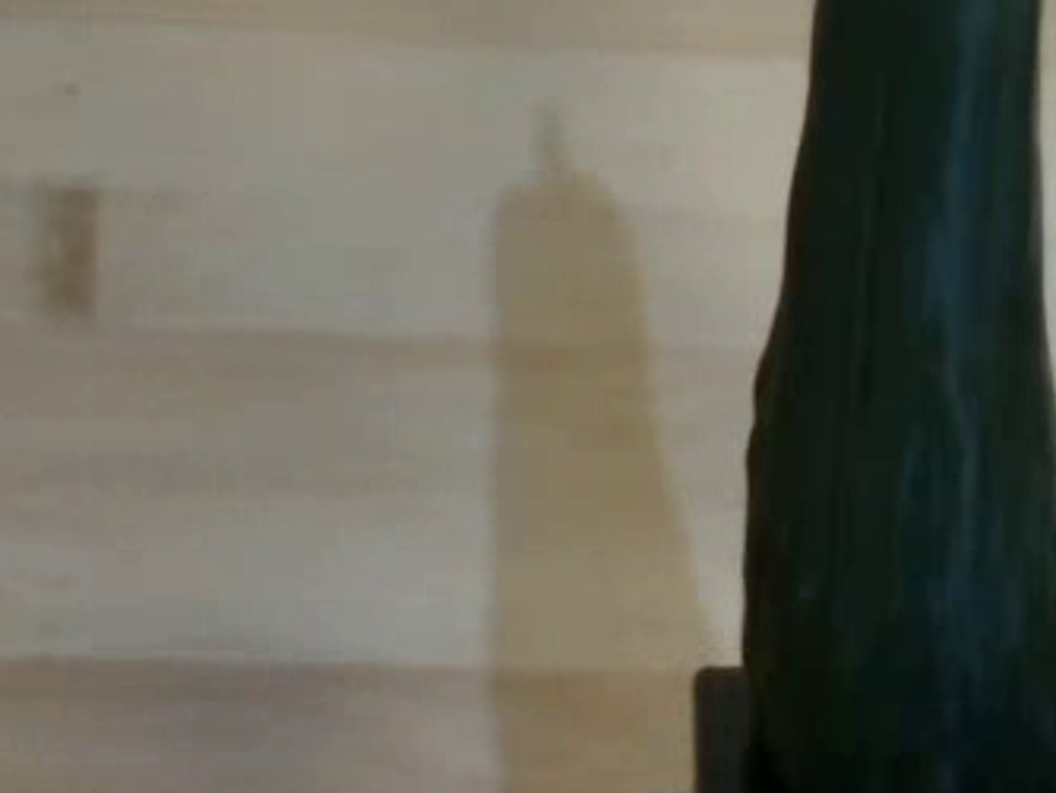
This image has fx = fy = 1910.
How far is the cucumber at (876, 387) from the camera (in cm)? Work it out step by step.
True size ≈ 2.5 cm
Edges: (754, 387), (1051, 387)
Size in the image = 1051 - 754 = 297 px
Depth = focal length * true size / size in the image = 1910 * 2.5 / 297 = 16.1 cm
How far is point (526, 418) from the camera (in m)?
0.274
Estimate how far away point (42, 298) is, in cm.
27.3
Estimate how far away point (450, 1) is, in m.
0.294
